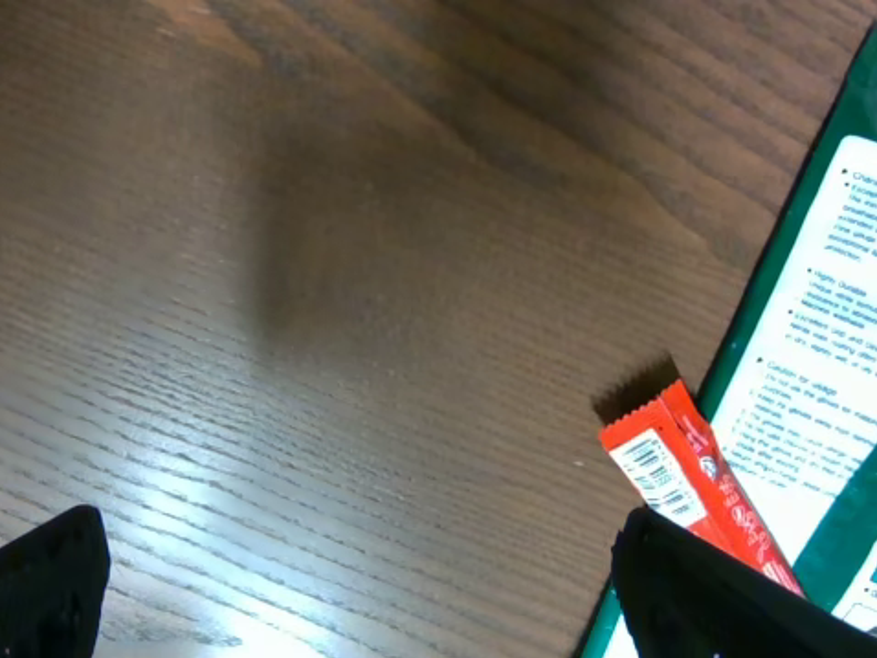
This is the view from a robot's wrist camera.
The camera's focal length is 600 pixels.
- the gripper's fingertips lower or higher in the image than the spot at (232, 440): lower
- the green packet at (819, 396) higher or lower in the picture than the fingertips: higher
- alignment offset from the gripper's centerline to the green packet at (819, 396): 15.3cm right; 3.3cm down
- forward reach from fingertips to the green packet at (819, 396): 9.5cm
